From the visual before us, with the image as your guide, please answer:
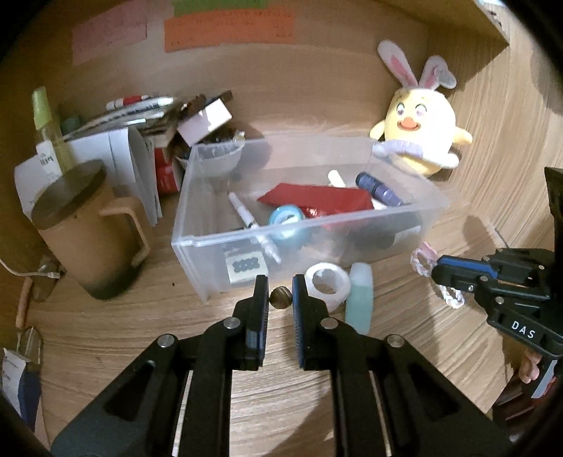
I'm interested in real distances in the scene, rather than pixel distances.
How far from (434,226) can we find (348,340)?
280mm

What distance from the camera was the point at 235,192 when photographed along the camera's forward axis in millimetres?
292

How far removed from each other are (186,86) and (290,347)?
0.372 m

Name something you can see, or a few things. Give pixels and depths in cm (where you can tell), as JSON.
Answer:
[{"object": "wooden desk", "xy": [106, 338]}, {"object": "blue tape roll", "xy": [287, 220]}, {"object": "clear plastic bin", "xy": [359, 220]}, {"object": "small brown bead", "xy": [280, 297], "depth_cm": 12.6}, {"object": "dark purple tube", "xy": [378, 188], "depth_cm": 26.6}, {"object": "red packet", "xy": [317, 199], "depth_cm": 23.1}]

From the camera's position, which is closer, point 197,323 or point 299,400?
point 299,400

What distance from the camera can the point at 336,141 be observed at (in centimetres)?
27.5

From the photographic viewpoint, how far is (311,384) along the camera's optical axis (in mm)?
128

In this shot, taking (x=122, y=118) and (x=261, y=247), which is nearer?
(x=261, y=247)

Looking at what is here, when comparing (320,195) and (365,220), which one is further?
(320,195)

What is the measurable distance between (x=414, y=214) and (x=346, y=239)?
0.236 feet

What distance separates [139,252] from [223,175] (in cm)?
14.7

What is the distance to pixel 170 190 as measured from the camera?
272 mm

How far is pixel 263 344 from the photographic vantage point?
74 mm

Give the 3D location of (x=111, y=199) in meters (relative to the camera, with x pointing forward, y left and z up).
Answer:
(0.139, 0.142, 0.024)

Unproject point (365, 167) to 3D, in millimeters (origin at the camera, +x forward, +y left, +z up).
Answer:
(317, -134, 95)

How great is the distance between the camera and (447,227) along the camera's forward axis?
25.9cm

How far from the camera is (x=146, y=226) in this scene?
15.4 centimetres

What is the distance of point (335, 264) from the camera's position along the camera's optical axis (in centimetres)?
19.7
